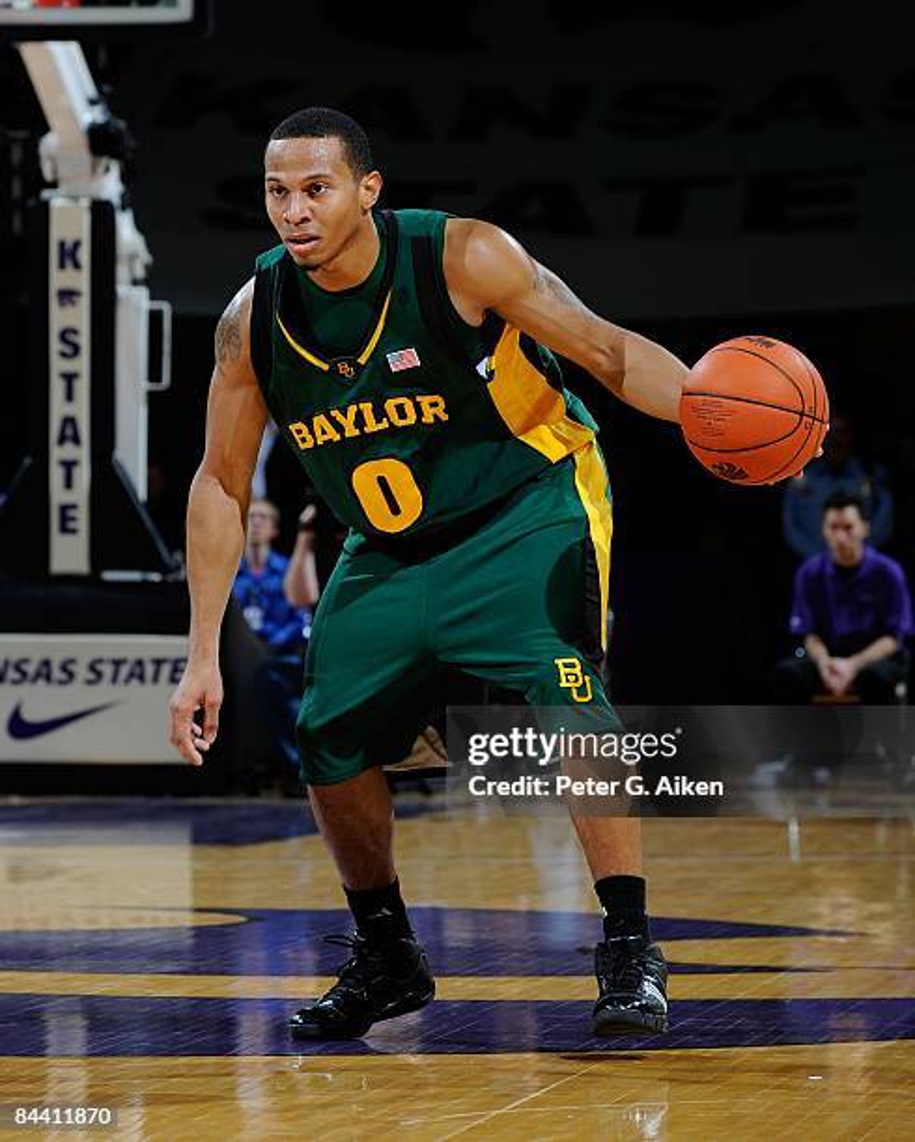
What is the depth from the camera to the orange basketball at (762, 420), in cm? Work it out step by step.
Opposite edges: (679, 410), (829, 410)
True size across the line of sight ≈ 29.6 cm
Size in the image = 829 - 679 = 150 px
Focal length ≈ 3710 px
Depth = focal length * true size / size in the image = 3710 * 29.6 / 150 = 732.1 cm
